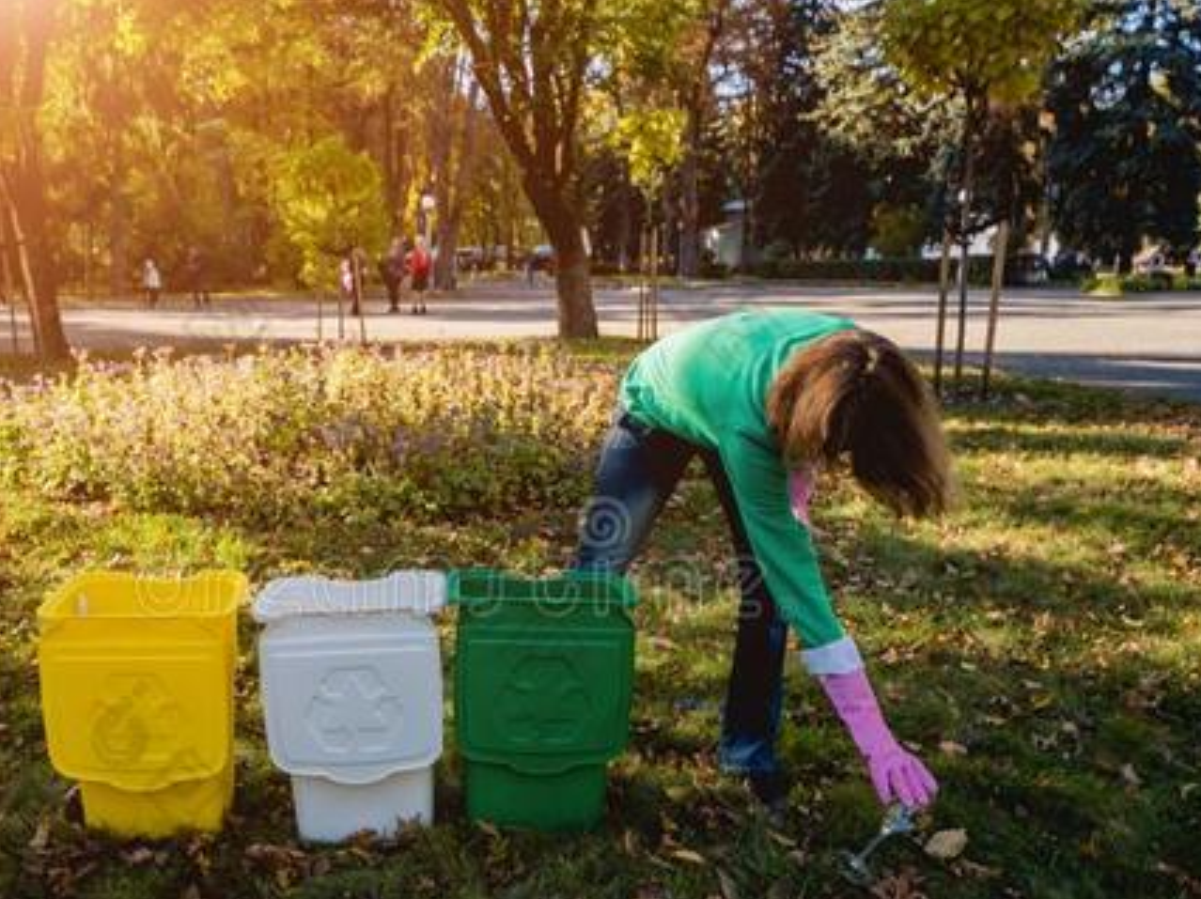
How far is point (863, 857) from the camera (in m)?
3.202
